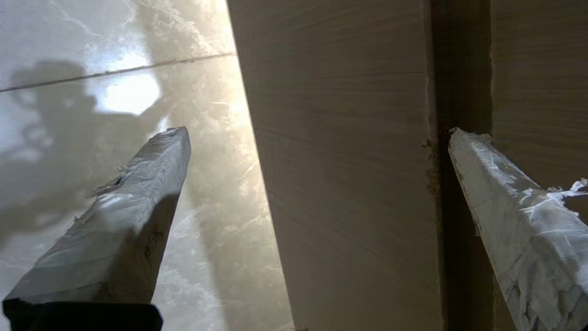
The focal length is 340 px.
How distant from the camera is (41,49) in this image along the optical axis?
1.429ft

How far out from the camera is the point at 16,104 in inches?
16.99

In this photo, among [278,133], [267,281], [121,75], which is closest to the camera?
[278,133]

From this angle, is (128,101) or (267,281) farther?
(267,281)

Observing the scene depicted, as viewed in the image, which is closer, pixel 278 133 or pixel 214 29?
pixel 278 133

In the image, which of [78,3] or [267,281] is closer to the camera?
[78,3]

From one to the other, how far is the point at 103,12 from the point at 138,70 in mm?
86

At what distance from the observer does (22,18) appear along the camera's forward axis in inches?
16.59

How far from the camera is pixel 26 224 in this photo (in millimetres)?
459

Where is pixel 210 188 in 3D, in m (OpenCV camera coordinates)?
(-0.141, 0.038, 0.577)

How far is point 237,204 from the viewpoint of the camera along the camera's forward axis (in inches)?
23.83

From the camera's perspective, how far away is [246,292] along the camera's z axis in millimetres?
648

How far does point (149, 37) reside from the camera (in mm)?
495

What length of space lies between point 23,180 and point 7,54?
162 mm

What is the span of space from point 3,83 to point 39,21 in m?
0.09

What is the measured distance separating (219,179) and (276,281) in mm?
246

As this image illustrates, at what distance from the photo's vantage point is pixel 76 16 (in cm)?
44.8

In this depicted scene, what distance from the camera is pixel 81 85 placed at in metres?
0.46

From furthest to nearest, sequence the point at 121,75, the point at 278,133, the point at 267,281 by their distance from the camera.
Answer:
the point at 267,281 → the point at 121,75 → the point at 278,133

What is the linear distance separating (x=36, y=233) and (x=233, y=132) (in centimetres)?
31.3

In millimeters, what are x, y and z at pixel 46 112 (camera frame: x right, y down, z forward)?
(-330, -70, 449)

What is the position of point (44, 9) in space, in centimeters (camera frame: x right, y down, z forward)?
(-32.1, -20.1, 43.0)

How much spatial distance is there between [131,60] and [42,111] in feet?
0.44
